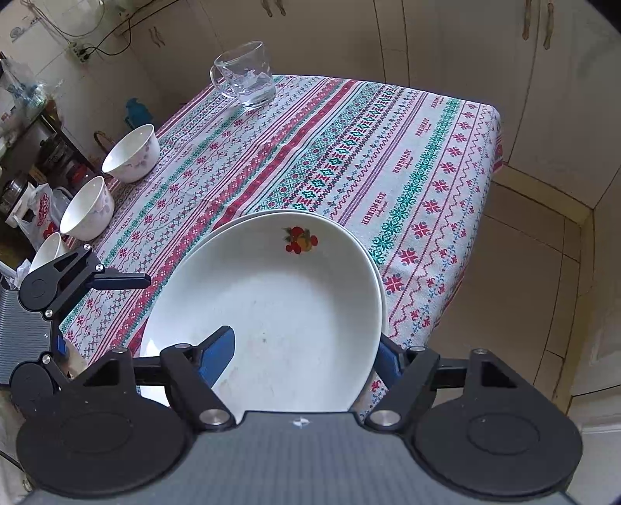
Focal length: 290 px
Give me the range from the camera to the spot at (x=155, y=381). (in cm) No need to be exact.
9 centimetres
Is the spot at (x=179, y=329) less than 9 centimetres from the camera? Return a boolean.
False
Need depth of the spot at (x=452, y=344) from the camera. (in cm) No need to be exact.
67 centimetres
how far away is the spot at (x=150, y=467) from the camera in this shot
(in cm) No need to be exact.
4 centimetres
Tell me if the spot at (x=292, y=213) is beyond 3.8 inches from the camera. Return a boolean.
True
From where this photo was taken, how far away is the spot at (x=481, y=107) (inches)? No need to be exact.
11 inches
